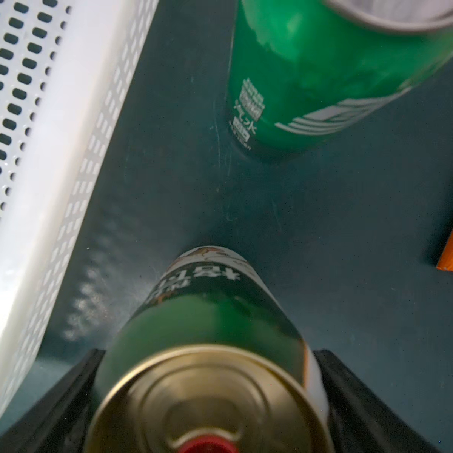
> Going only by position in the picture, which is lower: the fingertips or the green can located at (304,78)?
The fingertips.
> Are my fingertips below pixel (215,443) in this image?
Nope.
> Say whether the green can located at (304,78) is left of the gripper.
Nope.
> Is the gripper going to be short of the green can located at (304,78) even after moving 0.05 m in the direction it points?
Nope.
